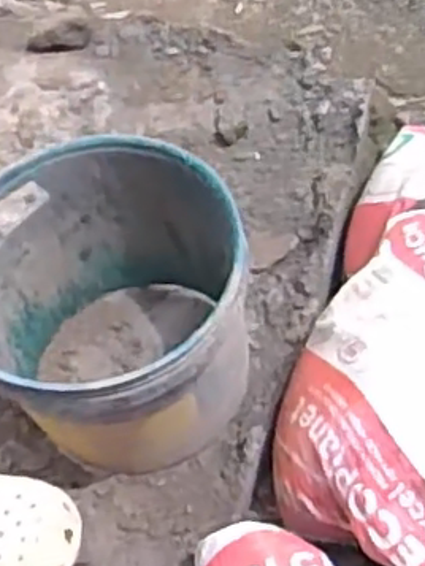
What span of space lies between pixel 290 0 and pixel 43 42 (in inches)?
18.18

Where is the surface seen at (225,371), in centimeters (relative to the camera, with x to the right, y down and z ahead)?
(1.5, 9.6, 96.9)

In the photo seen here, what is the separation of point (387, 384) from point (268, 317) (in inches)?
12.55

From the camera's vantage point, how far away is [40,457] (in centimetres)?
111.7

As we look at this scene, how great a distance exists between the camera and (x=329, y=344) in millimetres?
962

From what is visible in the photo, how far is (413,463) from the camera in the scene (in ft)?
2.72

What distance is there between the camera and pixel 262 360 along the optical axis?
45.01 inches

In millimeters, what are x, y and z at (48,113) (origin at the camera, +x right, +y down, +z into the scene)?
(-261, -269, 1453)

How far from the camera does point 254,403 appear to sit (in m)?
1.11

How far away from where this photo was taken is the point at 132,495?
1070mm

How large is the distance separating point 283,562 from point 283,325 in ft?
1.31

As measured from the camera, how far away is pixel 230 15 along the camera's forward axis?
166.9cm

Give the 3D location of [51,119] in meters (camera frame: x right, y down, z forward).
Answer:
(-0.254, -0.257, 1.444)

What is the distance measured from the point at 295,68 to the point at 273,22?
238 millimetres

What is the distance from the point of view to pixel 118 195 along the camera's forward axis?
109.1cm

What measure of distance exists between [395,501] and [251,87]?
823mm

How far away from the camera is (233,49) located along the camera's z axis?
1481mm
